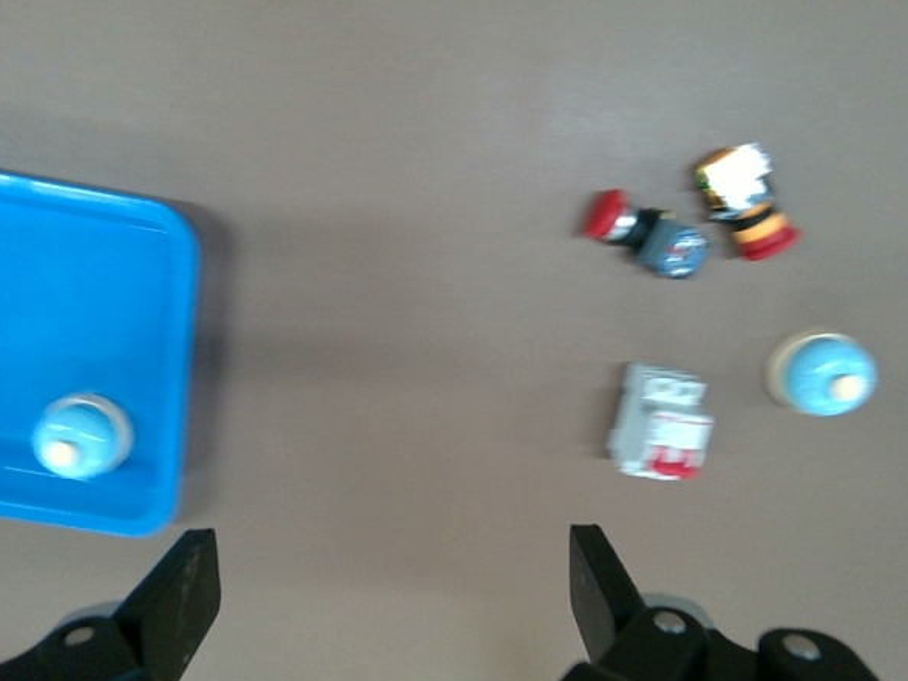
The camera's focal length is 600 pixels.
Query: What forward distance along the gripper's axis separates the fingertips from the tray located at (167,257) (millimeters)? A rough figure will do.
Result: 285 mm more.
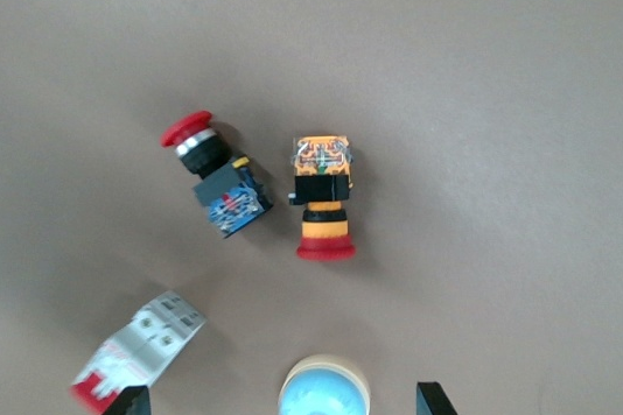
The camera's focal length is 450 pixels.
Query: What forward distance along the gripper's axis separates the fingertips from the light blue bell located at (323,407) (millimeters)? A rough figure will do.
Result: 120 mm more.
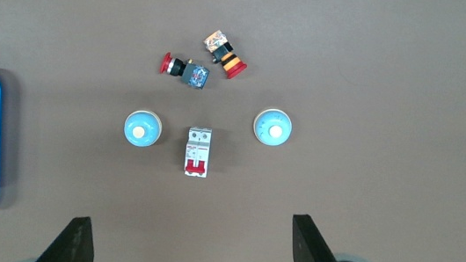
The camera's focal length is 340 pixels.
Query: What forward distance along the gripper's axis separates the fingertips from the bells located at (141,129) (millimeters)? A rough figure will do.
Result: 391 mm more.
